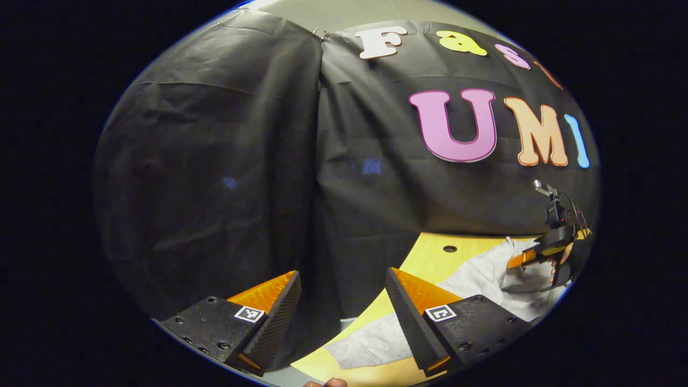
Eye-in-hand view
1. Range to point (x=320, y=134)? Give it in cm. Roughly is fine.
65 cm
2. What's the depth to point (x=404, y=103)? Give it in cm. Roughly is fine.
54 cm
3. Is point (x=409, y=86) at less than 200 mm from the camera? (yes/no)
No
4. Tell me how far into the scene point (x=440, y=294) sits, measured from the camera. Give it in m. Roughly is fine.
0.08 m
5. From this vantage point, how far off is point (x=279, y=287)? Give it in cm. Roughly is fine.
10 cm
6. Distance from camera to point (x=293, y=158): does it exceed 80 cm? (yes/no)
No
